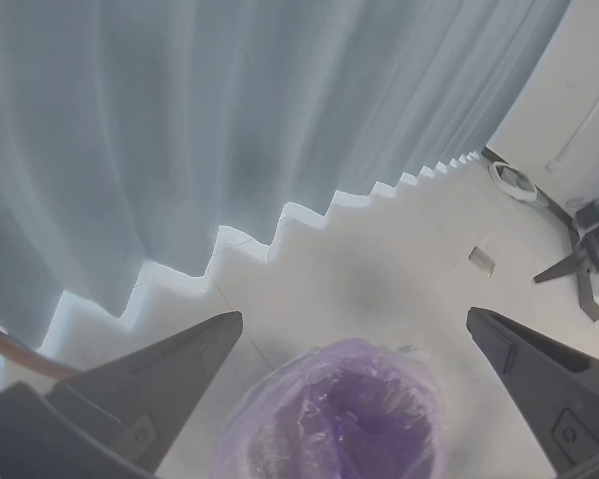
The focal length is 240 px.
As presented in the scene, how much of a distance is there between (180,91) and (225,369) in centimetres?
47.9

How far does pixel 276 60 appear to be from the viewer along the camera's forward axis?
0.304 meters

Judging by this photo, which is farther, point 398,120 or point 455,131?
point 455,131

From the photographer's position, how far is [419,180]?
3.532ft

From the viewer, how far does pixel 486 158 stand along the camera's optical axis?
5.408 feet

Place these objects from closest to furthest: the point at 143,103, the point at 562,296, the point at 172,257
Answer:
1. the point at 143,103
2. the point at 172,257
3. the point at 562,296

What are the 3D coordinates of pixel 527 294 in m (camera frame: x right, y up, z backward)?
(0.907, -0.274, -0.720)

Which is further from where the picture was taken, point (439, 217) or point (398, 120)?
point (439, 217)

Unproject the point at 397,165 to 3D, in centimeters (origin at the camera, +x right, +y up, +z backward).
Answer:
(37.3, 27.9, -84.1)

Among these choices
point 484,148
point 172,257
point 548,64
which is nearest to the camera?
point 172,257

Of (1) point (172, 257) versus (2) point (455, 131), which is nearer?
(1) point (172, 257)

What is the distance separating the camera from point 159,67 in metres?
0.197

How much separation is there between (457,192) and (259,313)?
115.3 cm

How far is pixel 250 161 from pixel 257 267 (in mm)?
278

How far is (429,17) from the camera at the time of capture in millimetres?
356

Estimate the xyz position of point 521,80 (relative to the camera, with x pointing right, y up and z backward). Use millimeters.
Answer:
(1564, 1102, -1007)

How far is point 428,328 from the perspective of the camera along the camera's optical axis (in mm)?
588

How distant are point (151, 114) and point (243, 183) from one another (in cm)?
26.7

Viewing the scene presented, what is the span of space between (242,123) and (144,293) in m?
0.427

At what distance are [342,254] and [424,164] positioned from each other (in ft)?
2.542

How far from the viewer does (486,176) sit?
53.93 inches

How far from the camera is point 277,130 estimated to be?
387mm

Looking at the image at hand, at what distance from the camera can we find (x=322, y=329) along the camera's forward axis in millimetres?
553
